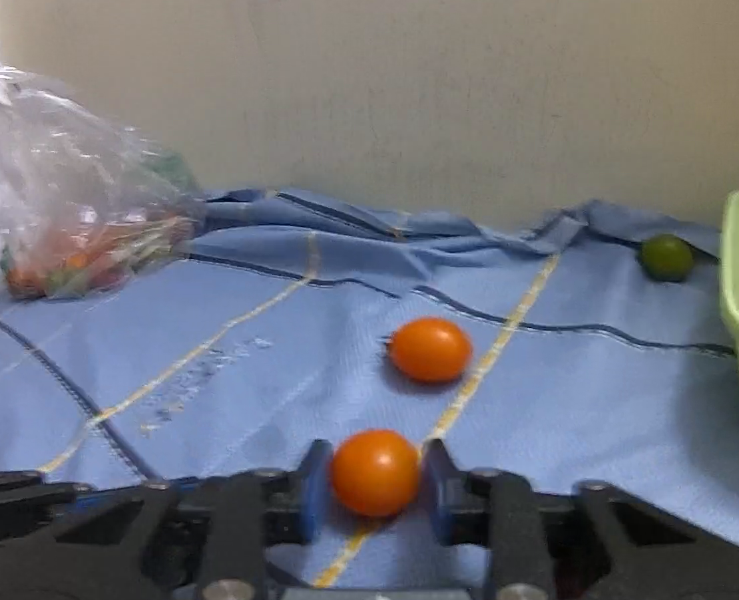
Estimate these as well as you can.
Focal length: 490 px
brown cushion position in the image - Brown cushion not found.
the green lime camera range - 25 centimetres.
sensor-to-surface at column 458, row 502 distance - 10 centimetres.
